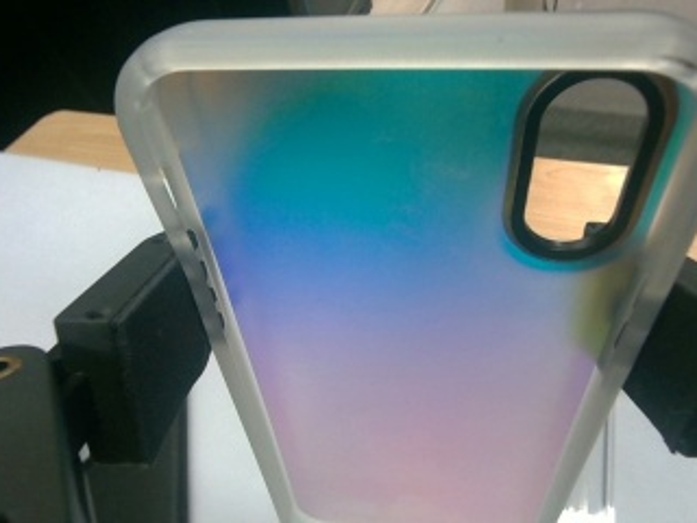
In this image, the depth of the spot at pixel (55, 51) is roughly 51.1 in.
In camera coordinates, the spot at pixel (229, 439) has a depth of 10.7 in.
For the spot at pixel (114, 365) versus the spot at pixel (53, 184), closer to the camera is the spot at pixel (114, 365).
